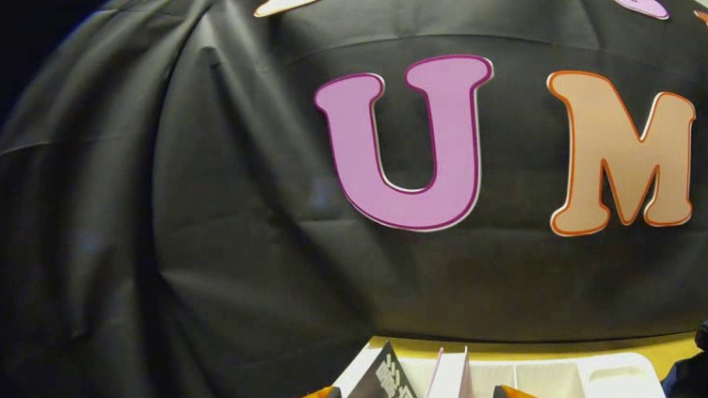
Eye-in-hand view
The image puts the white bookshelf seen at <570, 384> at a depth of 22.7 centimeters.
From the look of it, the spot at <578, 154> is 36.4 centimeters from the camera.
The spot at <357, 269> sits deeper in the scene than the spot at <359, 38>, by 11.8 centimeters.
